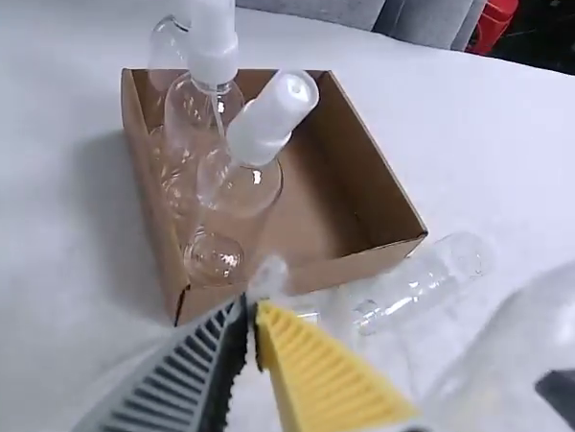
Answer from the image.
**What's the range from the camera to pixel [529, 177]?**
42.0 centimetres

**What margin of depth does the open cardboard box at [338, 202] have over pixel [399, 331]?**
6.1 centimetres

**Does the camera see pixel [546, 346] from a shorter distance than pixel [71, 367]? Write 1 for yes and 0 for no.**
0

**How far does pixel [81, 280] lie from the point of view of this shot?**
27.1 centimetres

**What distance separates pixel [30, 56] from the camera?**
36.5 centimetres

